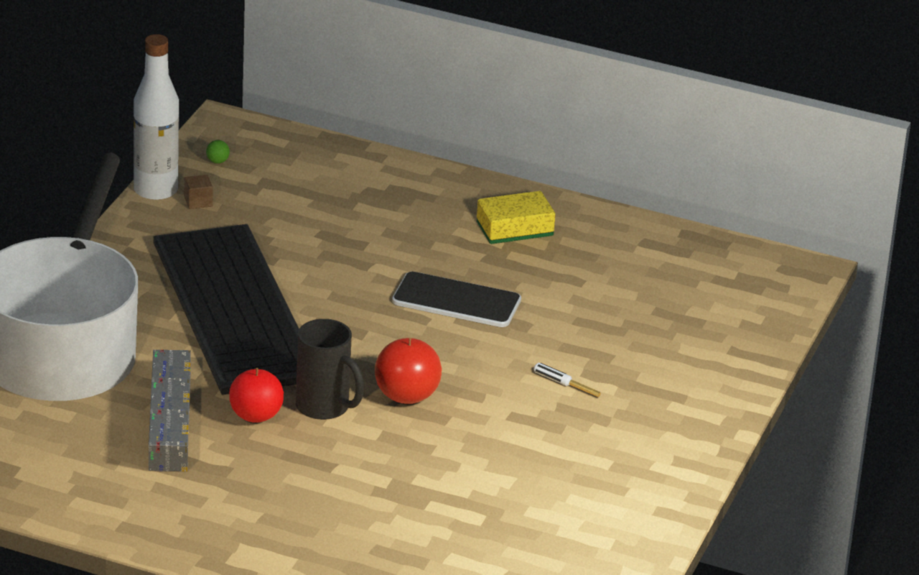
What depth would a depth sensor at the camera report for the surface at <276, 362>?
~4.54m.
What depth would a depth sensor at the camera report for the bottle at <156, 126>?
~4.81m.
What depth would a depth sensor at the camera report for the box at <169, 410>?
~4.40m.
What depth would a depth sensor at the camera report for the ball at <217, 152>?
~4.94m.
